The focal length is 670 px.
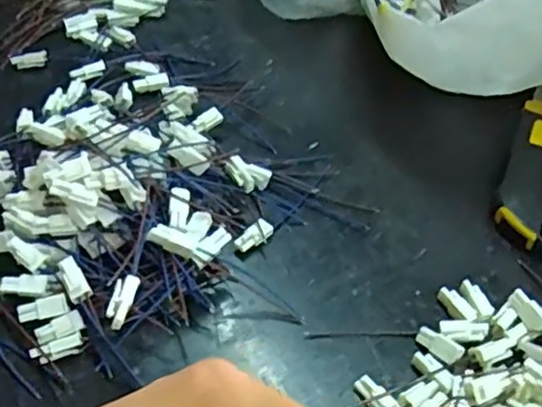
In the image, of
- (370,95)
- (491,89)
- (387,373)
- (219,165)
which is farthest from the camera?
(370,95)

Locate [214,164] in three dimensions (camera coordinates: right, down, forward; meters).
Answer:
(-0.034, -0.024, 0.401)

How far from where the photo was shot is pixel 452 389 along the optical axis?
32.8 centimetres

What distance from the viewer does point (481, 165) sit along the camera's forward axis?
449 mm

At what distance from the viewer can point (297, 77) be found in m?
0.527

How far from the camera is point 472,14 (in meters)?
0.395

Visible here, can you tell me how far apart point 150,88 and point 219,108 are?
0.060 meters

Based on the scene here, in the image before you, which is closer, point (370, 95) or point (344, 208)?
point (344, 208)

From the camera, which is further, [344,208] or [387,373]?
[344,208]

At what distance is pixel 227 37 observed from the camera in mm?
558

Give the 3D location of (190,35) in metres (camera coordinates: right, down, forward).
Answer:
(-0.067, -0.140, 0.556)

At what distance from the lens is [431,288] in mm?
384

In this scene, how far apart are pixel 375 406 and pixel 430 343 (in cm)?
4.9

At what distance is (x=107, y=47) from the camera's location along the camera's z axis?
0.530 metres

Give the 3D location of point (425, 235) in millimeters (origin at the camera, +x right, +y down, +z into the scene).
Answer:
(96, 20, 414)

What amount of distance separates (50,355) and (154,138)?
0.130 meters

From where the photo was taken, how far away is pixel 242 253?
0.393 metres

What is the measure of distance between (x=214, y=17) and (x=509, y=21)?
273 millimetres

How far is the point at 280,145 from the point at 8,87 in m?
0.211

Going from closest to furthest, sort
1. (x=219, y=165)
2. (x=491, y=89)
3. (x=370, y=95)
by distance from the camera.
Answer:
(x=219, y=165), (x=491, y=89), (x=370, y=95)

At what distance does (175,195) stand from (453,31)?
0.199 m

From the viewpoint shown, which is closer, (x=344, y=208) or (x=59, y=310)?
(x=59, y=310)

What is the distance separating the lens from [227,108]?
476 mm
